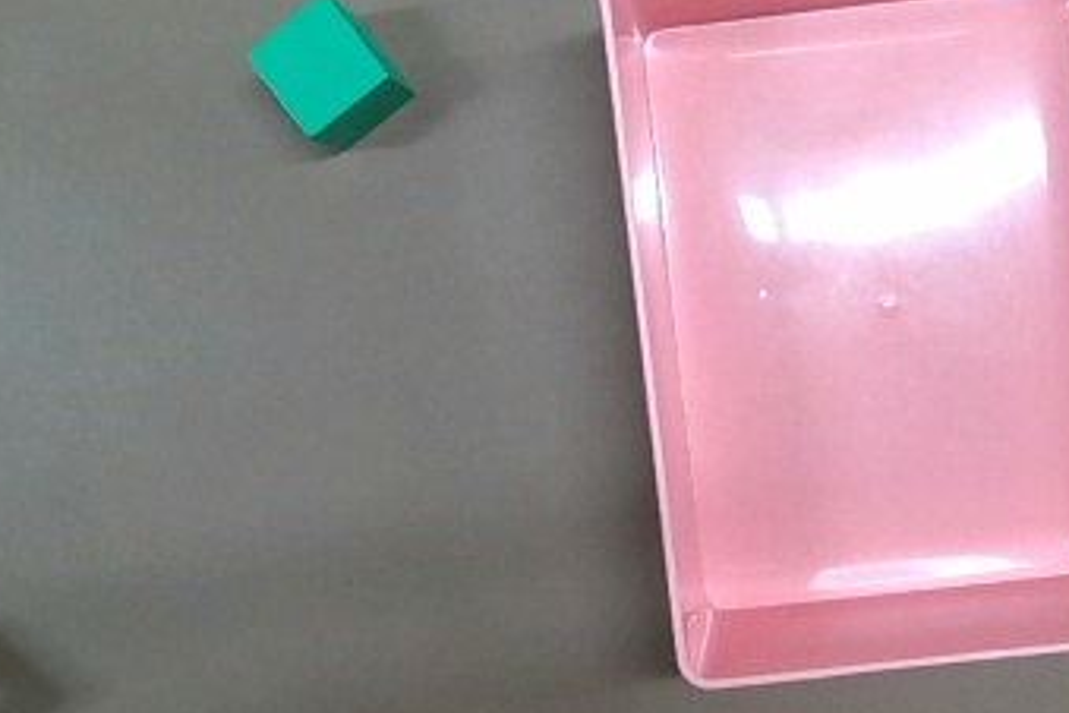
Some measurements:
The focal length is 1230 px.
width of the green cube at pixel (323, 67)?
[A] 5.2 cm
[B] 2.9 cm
[A]
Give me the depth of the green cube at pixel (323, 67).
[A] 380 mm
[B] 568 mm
[B]
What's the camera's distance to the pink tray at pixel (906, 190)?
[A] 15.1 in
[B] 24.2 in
[B]
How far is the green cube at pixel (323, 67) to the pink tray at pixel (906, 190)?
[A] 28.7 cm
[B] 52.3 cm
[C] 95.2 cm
[A]
